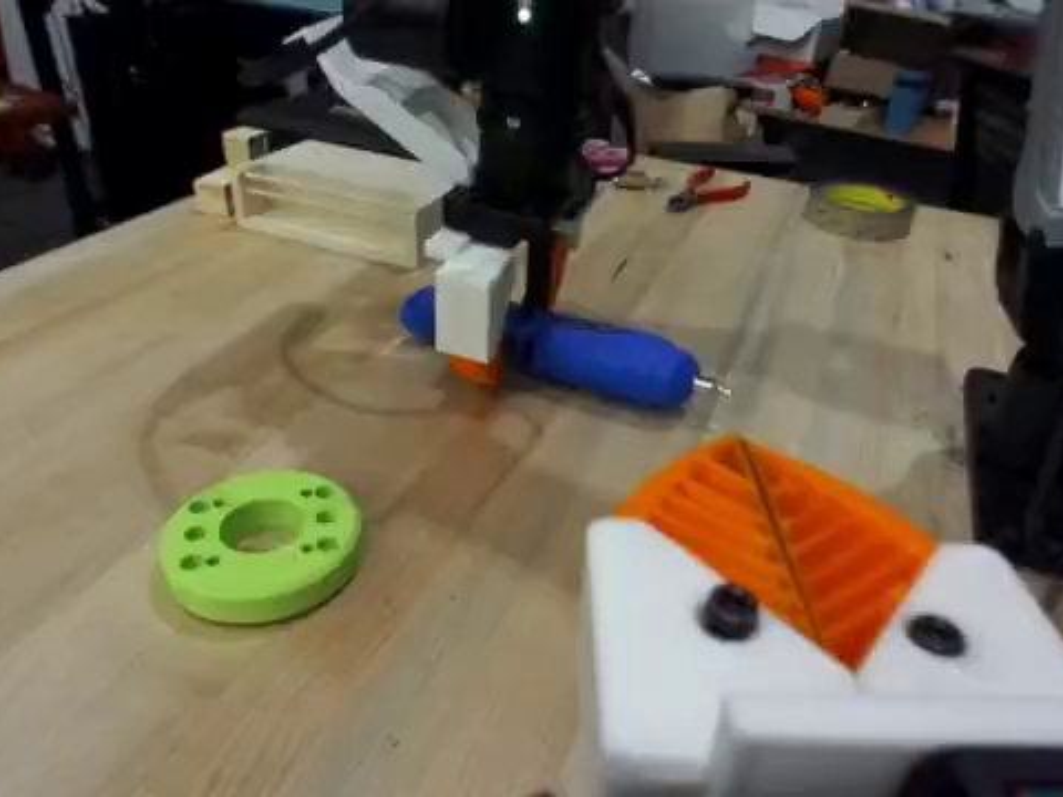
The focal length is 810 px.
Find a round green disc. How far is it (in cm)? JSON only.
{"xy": [257, 545], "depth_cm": 38.6}
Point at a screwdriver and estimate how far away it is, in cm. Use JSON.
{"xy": [612, 361], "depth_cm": 49.6}
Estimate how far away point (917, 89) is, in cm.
211.3
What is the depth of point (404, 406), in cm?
50.0
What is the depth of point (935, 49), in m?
2.14
